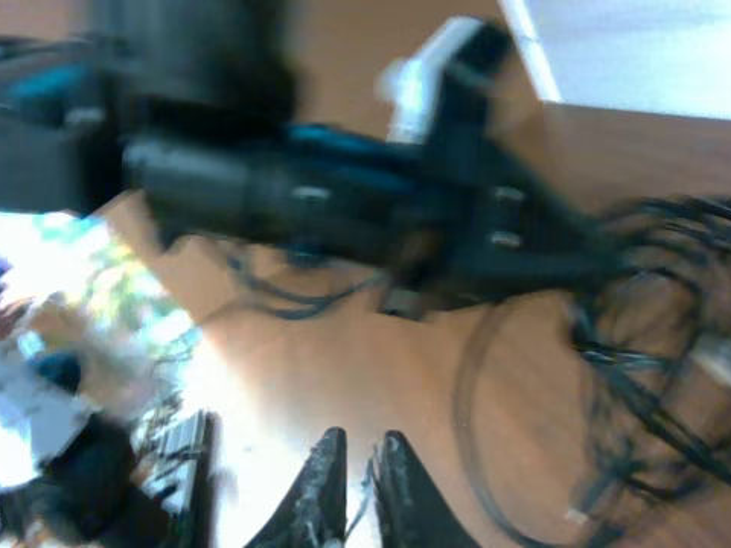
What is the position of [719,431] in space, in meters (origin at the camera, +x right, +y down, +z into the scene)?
(0.227, 0.101, 0.313)

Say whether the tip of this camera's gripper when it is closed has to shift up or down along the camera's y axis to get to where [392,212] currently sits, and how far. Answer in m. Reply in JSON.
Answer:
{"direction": "up", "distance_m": 0.058}

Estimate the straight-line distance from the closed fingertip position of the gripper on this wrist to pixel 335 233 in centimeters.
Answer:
11.0

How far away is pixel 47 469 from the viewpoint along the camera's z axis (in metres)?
0.363

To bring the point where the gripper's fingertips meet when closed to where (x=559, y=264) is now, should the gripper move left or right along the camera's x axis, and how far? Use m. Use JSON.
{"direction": "right", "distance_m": 0.081}

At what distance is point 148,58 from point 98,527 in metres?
0.383

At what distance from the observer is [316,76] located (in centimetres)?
85.1

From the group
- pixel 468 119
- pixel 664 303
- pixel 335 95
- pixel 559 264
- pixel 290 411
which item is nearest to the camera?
pixel 468 119

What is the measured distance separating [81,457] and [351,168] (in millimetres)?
344

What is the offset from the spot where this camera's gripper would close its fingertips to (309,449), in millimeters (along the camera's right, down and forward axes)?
(-57, 144, 407)

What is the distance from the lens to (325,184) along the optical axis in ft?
0.613

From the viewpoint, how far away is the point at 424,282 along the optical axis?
20.2 centimetres

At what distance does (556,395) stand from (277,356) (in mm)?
403

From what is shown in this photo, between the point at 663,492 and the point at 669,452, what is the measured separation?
28 mm

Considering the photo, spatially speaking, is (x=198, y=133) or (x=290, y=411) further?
(x=290, y=411)

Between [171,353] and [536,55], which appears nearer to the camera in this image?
[536,55]

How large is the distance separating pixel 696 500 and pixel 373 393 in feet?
0.986

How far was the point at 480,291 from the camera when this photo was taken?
0.197 metres

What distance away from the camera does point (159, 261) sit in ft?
2.983

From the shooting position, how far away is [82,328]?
95.37 inches

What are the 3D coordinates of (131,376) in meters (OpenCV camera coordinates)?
(-1.170, 0.515, 2.474)

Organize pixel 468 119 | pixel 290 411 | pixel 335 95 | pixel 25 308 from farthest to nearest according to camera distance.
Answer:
pixel 25 308, pixel 335 95, pixel 290 411, pixel 468 119

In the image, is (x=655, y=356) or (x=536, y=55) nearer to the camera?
(x=655, y=356)

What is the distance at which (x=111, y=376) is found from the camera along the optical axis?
7.962ft

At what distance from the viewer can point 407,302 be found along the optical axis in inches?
8.65

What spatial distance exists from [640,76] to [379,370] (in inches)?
21.94

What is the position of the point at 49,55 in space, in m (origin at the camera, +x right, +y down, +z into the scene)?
(-0.133, -0.092, 0.207)
